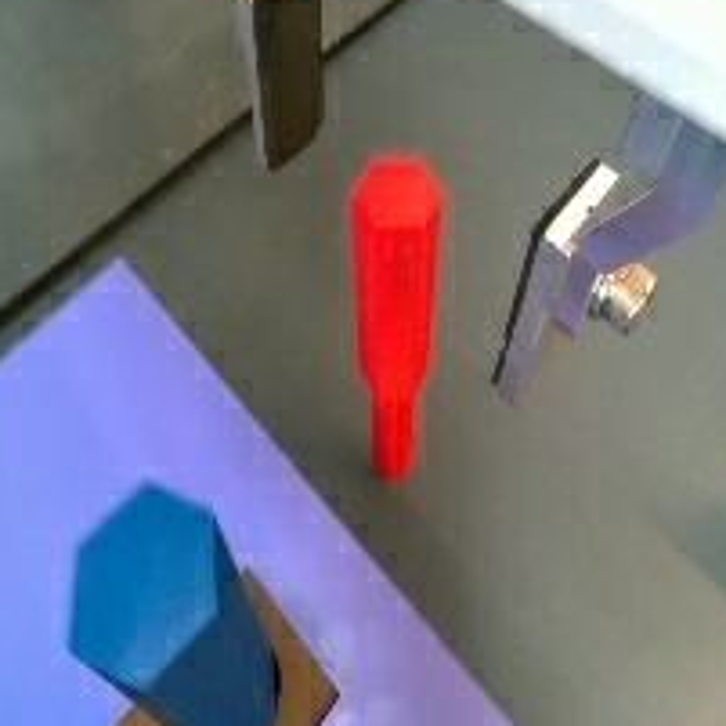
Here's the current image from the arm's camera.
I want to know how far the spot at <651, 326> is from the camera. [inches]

I'd say 9.6 in.

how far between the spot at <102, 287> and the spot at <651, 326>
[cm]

Around 22.0 cm.

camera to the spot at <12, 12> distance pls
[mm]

Somewhere near 249 mm.

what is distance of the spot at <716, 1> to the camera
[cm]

6.1 cm.

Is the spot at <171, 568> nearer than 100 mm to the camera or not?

yes

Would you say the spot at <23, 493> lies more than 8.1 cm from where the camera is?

yes

